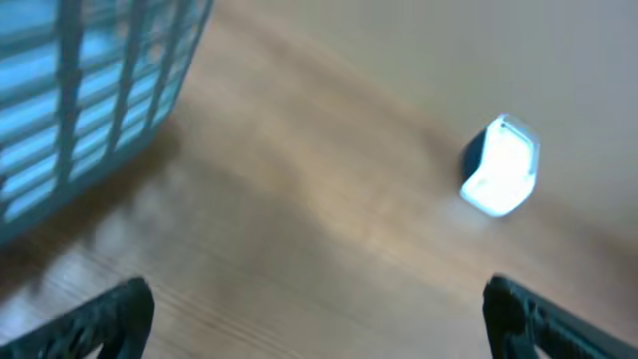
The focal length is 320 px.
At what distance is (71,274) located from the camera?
0.205 meters

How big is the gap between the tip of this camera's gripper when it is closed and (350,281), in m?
0.218

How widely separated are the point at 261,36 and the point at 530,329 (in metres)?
0.530

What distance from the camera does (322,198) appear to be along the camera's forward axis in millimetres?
352

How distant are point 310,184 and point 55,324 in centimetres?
29.4

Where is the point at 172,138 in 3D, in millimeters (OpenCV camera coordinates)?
(-141, -40, 309)

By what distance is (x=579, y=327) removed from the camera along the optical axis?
2.68 inches

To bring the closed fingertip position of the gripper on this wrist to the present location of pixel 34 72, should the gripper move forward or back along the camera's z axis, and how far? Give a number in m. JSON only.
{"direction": "forward", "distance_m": 0.021}

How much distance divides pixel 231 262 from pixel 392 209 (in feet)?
0.697

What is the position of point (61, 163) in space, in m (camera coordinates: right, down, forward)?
(-0.139, -0.009, 0.173)

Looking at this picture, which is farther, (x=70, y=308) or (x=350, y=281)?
(x=350, y=281)

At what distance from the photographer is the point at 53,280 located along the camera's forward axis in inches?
7.84

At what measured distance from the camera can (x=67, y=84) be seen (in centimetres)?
13.6

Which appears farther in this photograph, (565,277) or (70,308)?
(565,277)

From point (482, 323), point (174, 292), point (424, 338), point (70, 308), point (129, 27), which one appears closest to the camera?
point (129, 27)

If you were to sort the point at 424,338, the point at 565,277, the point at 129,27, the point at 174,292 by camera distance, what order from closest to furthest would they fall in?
the point at 129,27 → the point at 174,292 → the point at 424,338 → the point at 565,277

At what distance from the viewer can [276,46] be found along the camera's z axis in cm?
51.6

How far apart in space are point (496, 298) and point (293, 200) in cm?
25.5

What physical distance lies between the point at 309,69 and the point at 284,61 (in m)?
0.043

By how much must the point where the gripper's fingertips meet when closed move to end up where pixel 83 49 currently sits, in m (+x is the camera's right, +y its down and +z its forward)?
(-0.096, -0.087, 0.035)

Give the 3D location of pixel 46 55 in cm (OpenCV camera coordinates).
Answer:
(-9.9, -4.5, 11.6)

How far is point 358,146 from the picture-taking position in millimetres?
449

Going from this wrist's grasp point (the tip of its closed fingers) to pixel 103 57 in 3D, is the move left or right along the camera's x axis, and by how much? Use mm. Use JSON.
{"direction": "left", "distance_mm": 97}

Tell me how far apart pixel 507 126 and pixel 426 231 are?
259 mm

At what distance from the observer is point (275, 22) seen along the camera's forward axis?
1.866ft

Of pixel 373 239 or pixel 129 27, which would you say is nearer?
pixel 129 27

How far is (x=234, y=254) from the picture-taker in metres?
0.265
